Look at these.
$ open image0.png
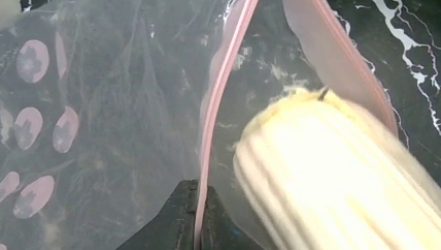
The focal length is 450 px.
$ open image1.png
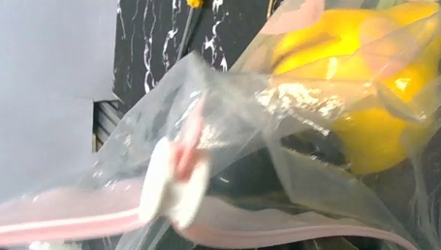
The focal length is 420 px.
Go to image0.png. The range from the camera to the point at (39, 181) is 32.9 centimeters.
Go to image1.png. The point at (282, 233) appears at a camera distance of 9.9 centimeters.
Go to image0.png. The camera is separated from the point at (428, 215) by 12.1 centimeters.
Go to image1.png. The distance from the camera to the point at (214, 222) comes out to 9.5 centimeters.
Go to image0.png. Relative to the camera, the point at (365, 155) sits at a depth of 13.5 centimeters.
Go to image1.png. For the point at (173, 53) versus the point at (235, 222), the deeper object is the point at (173, 53).
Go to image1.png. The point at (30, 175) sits 75.8 centimeters from the camera.
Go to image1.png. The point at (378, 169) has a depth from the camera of 13.6 centimeters.
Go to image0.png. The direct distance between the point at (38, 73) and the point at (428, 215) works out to 30.3 centimeters.
